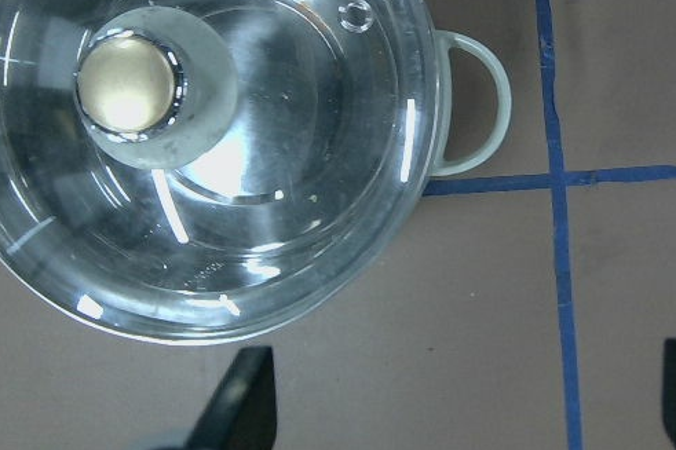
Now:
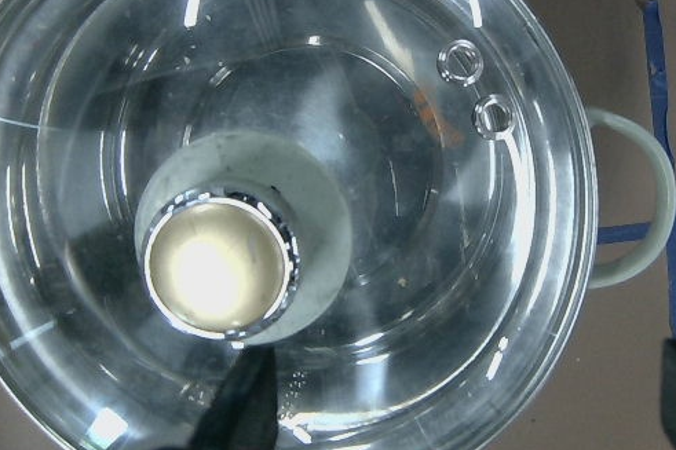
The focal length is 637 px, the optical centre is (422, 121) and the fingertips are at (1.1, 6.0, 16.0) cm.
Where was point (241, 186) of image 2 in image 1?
[151, 31]
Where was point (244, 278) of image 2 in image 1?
[143, 91]
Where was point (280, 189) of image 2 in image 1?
[184, 48]
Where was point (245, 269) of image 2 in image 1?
[145, 85]
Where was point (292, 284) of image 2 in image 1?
[177, 102]
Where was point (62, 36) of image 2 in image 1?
out of view
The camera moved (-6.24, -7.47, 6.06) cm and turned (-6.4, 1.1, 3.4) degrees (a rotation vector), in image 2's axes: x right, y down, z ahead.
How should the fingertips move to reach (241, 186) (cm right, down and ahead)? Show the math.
Match in image 1: (151, 31)
Lens distortion: small
Without the rotation = (151, 31) rotated by (6.4, -1.1, -3.4) degrees = (123, -27)
Parallax in y = -27 - 186 = -213 px
Pixels from centre = -27 - 121 = -148 px
Depth = (focal length × move down - pixels from centre × move ahead) / parallax = (637 × (-7.47) - (-148) × 6.06) / (-213) = (-4758.39 - (-896.88)) / (-213) = -3861.51 / (-213) = 18.1 cm
Right of the camera = (x - centre x) × depth / focal length = (241 - 422) × 18.1 / 637 = -5.1 cm
Down from the camera = (y - centre y) × depth / focal length = (186 - 121) × 18.1 / 637 = 1.8 cm
Offset = (right, down, depth) - fingertips = (-5.1, 1.8, 18.1) - (1.1, 6.0, 16.0) = (-6.2, -4.2, 2.1) cm
Between the fingers? no
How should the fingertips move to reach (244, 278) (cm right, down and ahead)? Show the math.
Match in image 1: (143, 91)
Lens distortion: small
Without the rotation = (143, 91) rotated by (6.4, -1.1, -3.4) degrees = (122, 36)
Parallax in y = 36 - 278 = -242 px
Pixels from centre = 36 - 121 = -85 px
Depth = (focal length × move down - pixels from centre × move ahead) / parallax = (637 × (-7.47) - (-85) × 6.06) / (-242) = (-4758.39 - (-515.1)) / (-242) = -4243.29 / (-242) = 17.5 cm
Right of the camera = (x - centre x) × depth / focal length = (244 - 422) × 17.5 / 637 = -4.9 cm
Down from the camera = (y - centre y) × depth / focal length = (278 - 121) × 17.5 / 637 = 4.3 cm
Offset = (right, down, depth) - fingertips = (-4.9, 4.3, 17.5) - (1.1, 6.0, 16.0) = (-6.0, -1.7, 1.5) cm
Between the fingers? no
